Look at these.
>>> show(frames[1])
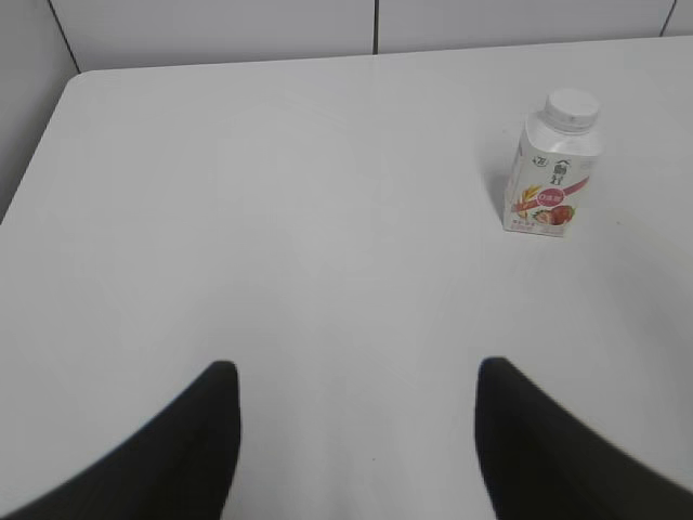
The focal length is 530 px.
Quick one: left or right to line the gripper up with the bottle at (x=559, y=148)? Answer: Right.
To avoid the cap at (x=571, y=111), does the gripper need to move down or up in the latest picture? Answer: Down.
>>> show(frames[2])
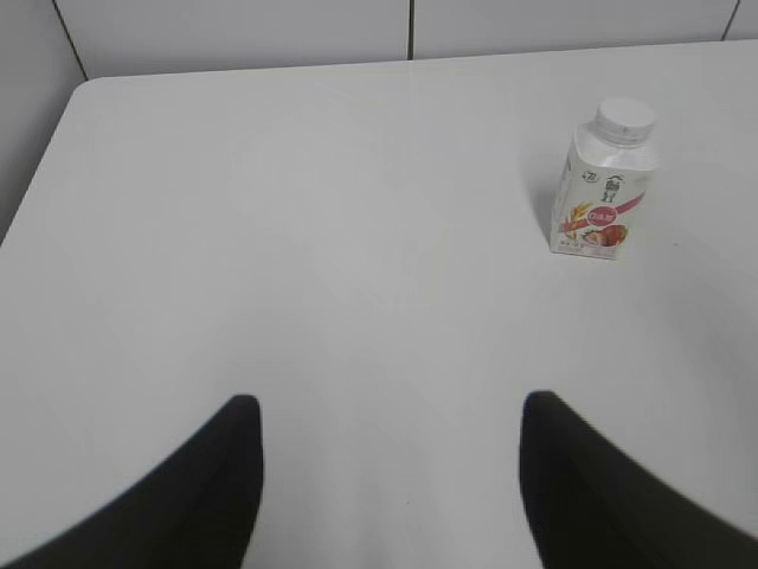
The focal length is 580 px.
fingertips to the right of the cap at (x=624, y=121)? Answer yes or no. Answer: No.
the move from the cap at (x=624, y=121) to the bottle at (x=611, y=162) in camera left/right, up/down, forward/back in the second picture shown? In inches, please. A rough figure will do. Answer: 0 in to the left, 1 in down, 0 in forward.
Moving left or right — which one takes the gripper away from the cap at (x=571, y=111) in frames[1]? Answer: Left.
